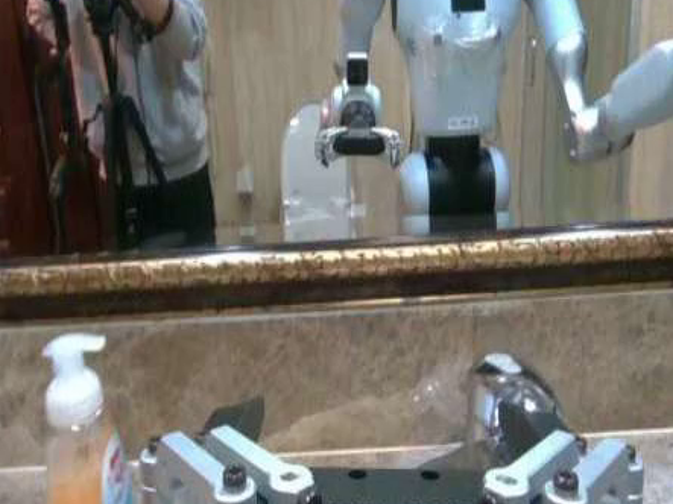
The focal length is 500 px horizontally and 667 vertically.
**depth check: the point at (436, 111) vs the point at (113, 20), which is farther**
the point at (113, 20)

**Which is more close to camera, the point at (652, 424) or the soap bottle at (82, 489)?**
the soap bottle at (82, 489)

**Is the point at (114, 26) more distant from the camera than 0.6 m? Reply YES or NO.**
YES

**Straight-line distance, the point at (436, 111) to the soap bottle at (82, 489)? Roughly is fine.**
0.77 m

